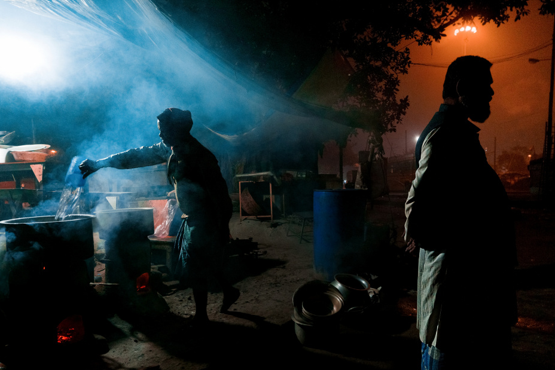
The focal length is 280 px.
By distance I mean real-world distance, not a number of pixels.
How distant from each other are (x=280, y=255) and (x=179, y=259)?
4.12 m

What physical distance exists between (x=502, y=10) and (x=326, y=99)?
16.6 ft

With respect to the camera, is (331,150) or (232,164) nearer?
(232,164)

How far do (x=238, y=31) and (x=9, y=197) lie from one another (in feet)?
19.6

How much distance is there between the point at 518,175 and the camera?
41.1 metres

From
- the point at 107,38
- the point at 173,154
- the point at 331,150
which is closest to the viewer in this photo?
the point at 173,154

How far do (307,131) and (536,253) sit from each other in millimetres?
6916

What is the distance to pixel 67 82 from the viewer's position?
837 cm

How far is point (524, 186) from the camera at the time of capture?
39.1m

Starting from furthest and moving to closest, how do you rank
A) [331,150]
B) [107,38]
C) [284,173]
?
[331,150] > [284,173] > [107,38]

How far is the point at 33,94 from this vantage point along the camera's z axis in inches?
359

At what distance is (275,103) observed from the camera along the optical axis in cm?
623

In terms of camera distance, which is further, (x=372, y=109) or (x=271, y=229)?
(x=271, y=229)

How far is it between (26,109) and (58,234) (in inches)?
395

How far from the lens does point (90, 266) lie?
12.3ft

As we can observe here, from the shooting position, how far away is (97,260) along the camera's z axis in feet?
19.5

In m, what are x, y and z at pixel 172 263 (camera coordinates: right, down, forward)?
(-1.62, 1.21, 4.37)

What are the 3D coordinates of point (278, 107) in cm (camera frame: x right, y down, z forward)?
(3, -179, 642)

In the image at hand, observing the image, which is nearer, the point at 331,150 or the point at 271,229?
the point at 271,229

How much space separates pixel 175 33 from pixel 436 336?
559 cm

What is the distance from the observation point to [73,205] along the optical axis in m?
3.41

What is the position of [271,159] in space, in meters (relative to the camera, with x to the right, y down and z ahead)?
(-0.27, -1.23, 13.58)

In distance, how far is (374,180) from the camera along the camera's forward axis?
24.6 feet
